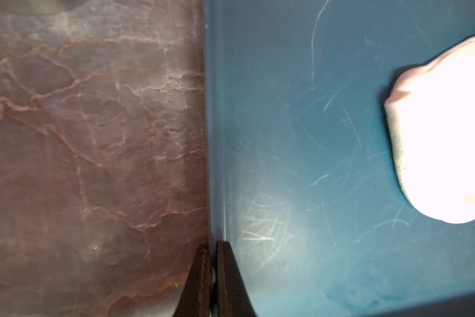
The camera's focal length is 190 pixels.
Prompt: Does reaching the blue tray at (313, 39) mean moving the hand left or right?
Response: Right.

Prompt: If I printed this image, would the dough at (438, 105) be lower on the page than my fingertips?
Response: No.

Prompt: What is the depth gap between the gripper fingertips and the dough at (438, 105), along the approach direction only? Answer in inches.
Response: 1.4 in.

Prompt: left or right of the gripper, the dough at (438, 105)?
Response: Right.

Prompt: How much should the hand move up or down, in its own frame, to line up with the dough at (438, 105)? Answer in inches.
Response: Up: 2.3 in.

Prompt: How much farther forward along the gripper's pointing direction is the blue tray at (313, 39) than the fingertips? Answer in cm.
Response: 4.6 cm.

